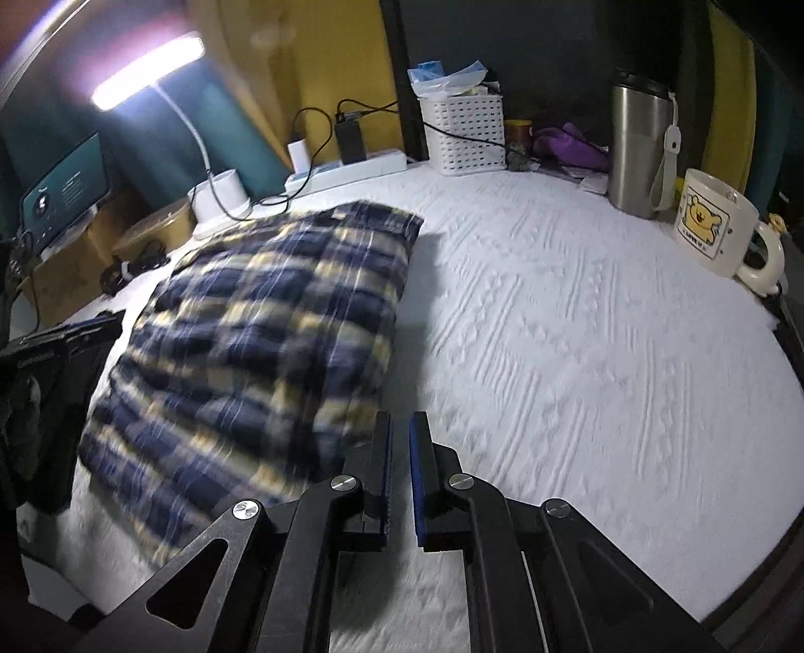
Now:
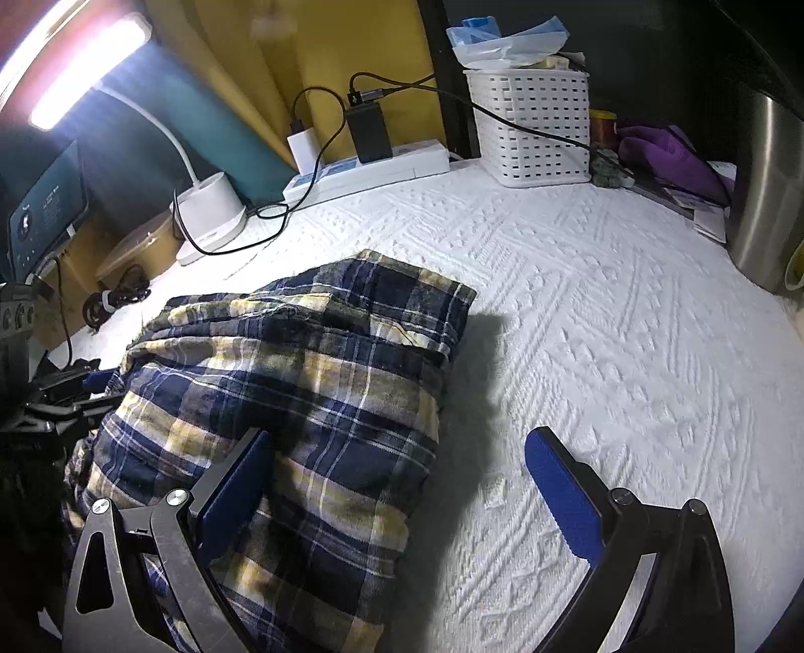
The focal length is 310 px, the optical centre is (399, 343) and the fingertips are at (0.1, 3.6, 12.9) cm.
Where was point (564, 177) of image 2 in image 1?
[486, 167]
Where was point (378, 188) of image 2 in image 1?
[356, 182]
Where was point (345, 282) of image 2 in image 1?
[353, 210]
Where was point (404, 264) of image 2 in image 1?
[383, 205]
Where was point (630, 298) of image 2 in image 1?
[520, 220]
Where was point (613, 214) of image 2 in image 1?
[518, 185]
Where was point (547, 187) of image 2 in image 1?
[474, 174]
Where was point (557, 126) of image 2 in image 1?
[479, 133]
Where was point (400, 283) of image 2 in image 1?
[382, 212]
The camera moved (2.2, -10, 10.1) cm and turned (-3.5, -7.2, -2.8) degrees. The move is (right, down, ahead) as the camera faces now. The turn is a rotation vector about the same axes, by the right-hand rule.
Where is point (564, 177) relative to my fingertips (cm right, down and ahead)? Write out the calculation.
Match in image 1: (486, 167)
Lens distortion: too large to triangulate
Estimated depth: about 22.6 cm
Right of the camera: about 15.2 cm
Down from the camera: about -15.3 cm
Offset = (right, down, depth) - fingertips = (15.2, -15.3, 22.6) - (0.1, 3.6, 12.9) = (15.1, -18.9, 9.7) cm
Would the fingertips close on that exact spot? no
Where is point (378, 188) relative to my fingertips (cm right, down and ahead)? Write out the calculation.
Match in image 1: (356, 182)
Lens distortion: too large to triangulate
Estimated depth: about 30.1 cm
Right of the camera: about -2.2 cm
Down from the camera: about -16.6 cm
Offset = (right, down, depth) - fingertips = (-2.2, -16.6, 30.1) - (0.1, 3.6, 12.9) = (-2.3, -20.2, 17.2) cm
Would the fingertips close on that exact spot? no
